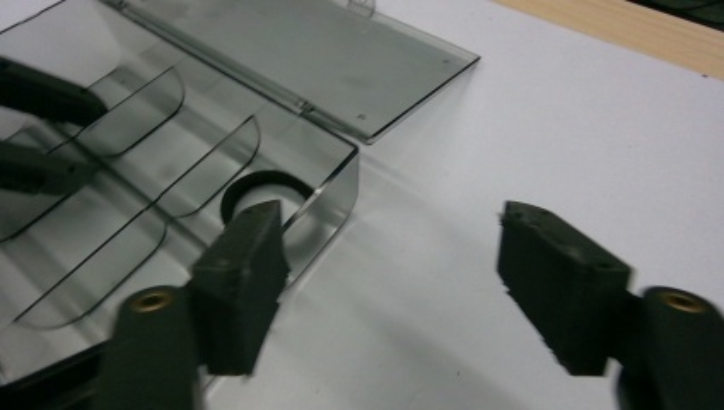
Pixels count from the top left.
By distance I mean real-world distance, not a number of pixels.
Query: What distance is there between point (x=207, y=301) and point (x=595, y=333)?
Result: about 2.8 inches
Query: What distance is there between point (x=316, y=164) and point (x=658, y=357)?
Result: about 6.1 inches
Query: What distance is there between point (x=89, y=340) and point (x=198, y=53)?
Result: about 5.2 inches
